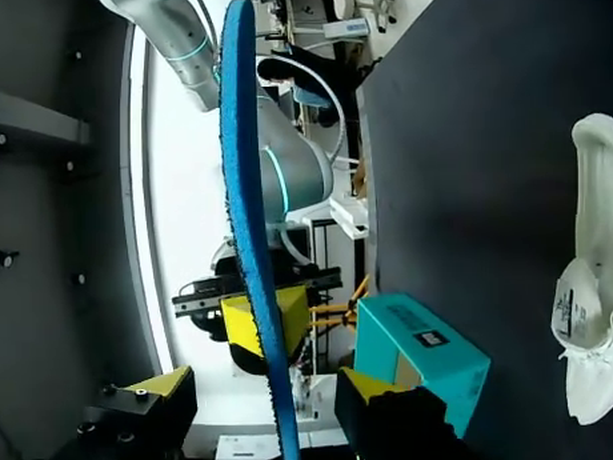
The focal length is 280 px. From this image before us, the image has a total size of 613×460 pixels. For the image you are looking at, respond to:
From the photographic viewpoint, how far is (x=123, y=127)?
2.454 meters

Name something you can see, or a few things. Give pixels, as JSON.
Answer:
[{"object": "insole", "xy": [249, 204]}, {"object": "shoe", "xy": [603, 290]}]

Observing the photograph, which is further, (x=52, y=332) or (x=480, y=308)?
(x=52, y=332)

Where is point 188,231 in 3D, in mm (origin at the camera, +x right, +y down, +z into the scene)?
(-1341, -4, 3028)

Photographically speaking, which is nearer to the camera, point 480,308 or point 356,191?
point 480,308

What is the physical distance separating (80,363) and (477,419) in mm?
3457

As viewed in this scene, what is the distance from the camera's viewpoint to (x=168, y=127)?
2910 millimetres

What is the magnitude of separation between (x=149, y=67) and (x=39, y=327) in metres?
3.305

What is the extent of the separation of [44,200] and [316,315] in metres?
3.086

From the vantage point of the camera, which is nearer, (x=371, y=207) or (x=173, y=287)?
(x=371, y=207)

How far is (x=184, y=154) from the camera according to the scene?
2953mm

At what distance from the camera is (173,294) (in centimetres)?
308.3

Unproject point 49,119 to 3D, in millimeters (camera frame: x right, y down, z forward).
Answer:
(-2186, -1105, 1573)

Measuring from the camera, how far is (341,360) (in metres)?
3.300

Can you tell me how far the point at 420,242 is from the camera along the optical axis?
2.084 ft

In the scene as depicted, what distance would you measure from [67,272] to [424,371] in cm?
329.0

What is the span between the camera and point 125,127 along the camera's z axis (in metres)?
2.459

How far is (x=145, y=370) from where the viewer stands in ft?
9.071
